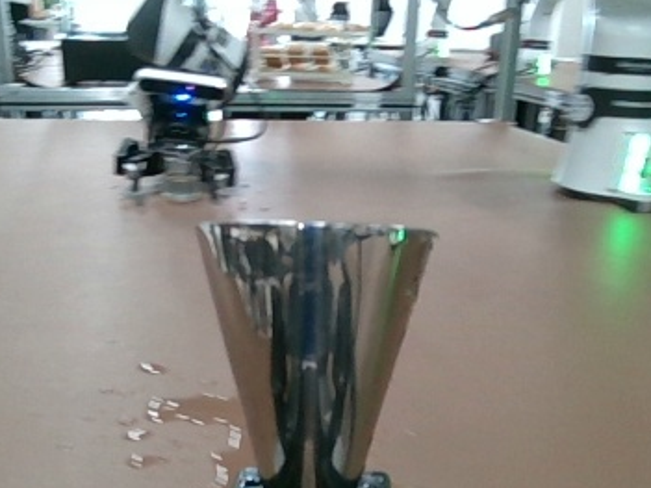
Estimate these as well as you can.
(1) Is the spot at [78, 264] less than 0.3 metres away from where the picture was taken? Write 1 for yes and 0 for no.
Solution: 0
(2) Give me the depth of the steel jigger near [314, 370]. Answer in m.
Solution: 0.126 metres.
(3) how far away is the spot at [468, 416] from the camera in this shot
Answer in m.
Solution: 0.431 metres.
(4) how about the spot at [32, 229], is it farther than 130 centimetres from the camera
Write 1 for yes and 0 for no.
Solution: 0
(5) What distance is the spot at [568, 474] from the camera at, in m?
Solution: 0.377 metres.
